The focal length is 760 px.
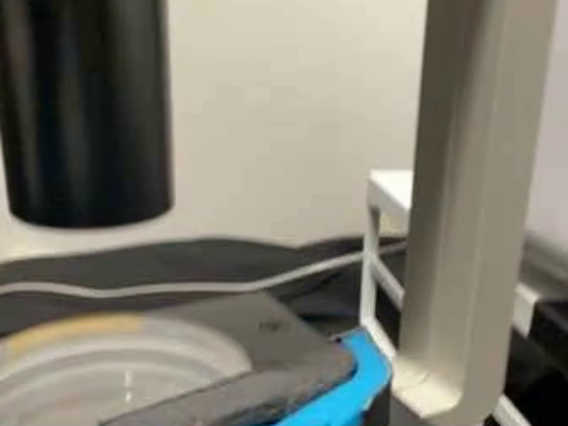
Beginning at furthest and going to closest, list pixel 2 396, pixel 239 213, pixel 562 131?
pixel 239 213 > pixel 562 131 > pixel 2 396

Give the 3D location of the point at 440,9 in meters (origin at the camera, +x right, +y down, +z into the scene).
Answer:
(0.052, -0.067, 0.260)

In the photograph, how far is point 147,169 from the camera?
192 mm

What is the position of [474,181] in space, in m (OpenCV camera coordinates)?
(0.063, -0.010, 0.255)

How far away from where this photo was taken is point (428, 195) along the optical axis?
0.274m

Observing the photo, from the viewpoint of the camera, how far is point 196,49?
838 mm

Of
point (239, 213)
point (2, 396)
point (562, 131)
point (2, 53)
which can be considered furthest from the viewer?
point (239, 213)

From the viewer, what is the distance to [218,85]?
0.852 metres

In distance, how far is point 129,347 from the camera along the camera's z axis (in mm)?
251

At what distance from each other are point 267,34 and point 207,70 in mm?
77

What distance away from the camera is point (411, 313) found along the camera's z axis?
0.947ft

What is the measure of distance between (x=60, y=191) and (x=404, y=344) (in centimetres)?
15.8

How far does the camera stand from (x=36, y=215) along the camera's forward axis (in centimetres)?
18.8

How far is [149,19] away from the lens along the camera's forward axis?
18.4 cm

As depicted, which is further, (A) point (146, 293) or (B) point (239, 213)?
(B) point (239, 213)

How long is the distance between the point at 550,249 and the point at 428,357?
13.0 cm

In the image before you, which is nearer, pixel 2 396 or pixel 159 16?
pixel 159 16

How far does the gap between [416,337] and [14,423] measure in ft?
0.482

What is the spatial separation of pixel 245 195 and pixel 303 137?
0.094 m

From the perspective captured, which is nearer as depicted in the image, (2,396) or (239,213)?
(2,396)

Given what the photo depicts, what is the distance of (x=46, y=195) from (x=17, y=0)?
45 millimetres

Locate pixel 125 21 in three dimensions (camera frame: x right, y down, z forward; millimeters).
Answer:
(-37, -44, 179)

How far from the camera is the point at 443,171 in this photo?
266 mm
